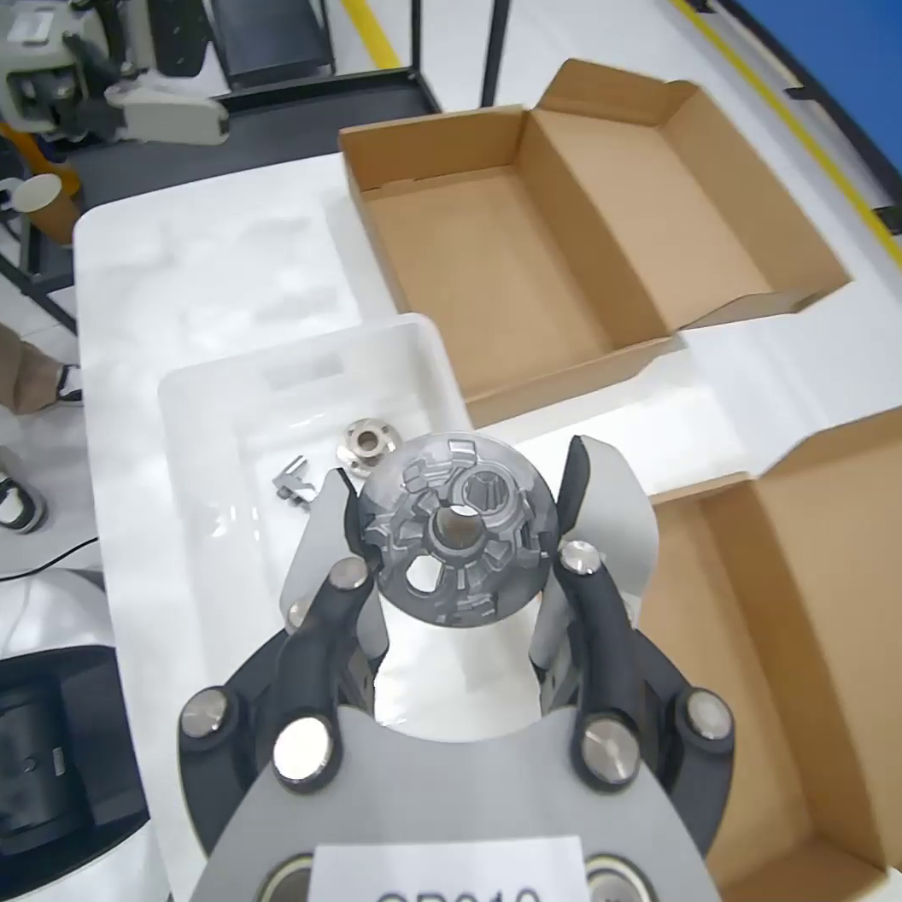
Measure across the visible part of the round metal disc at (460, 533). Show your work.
Real size: about 5.3 cm
Edge pixels: (449, 433), (471, 626)
Size in pixels = sqrt((471 - 449)^2 + (626 - 433)^2) = 194 px
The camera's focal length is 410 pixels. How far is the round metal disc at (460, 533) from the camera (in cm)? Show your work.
Distance = focal length * real size / size in pixels = 410 * 5.3 / 194 = 11.2 cm
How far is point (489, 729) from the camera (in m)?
0.32
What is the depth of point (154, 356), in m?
0.37
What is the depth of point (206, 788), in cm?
6.0
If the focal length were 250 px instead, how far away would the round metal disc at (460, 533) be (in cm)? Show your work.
Distance = focal length * real size / size in pixels = 250 * 5.3 / 194 = 6.8 cm
